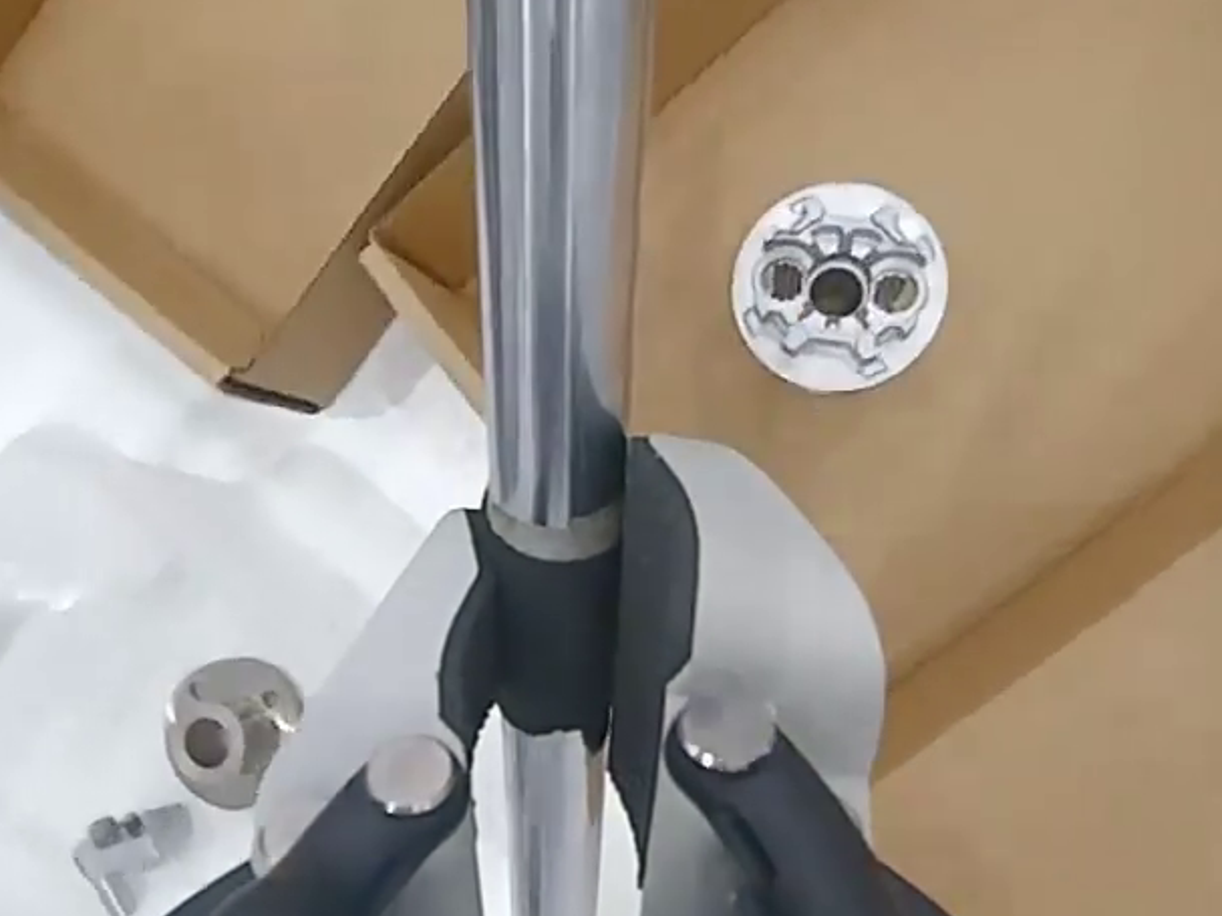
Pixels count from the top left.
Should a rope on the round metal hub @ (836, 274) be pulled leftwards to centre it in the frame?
yes
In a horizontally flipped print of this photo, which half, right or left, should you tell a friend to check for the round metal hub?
left
